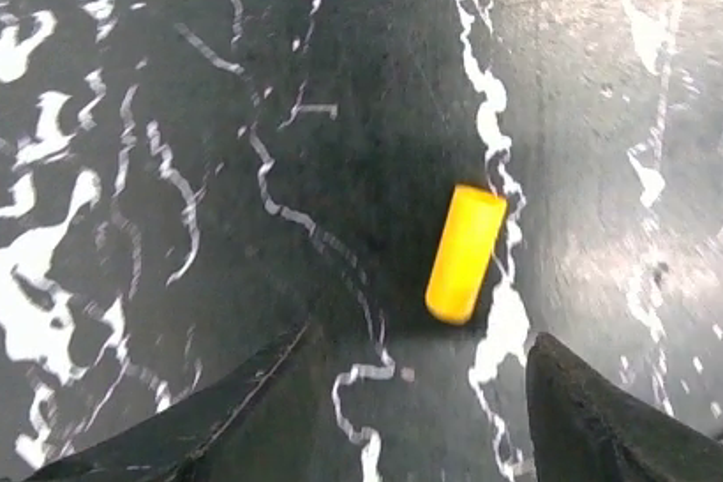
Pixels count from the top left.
(1) how long is the yellow cap actually, not in the image
In cm, please.
Solution: About 3.4 centimetres
(2) Let's figure out how wide the yellow cap is. In cm, please.
Solution: About 1.2 centimetres
(3) Where along the depth axis is the yellow cap, counting from the camera? In cm, please.
Solution: About 16.2 centimetres
